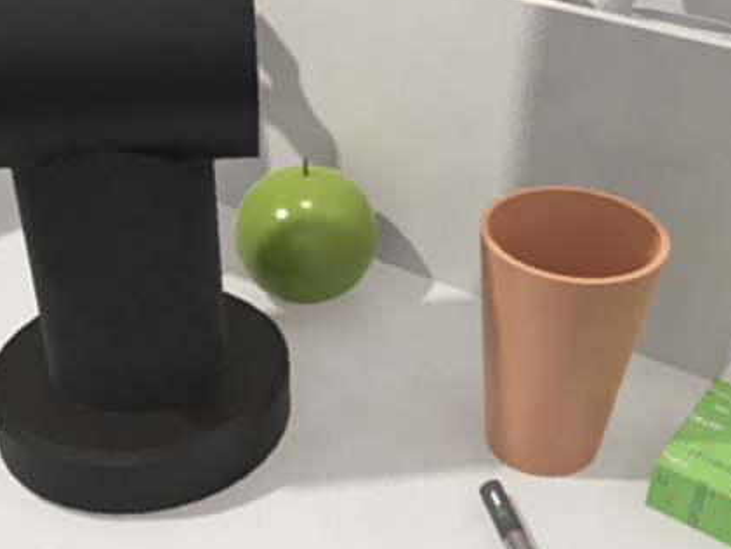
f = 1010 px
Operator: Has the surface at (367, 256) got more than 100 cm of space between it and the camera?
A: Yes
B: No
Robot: B
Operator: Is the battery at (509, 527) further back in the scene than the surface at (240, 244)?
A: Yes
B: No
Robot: B
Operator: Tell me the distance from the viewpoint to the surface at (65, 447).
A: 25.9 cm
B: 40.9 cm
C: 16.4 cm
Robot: B
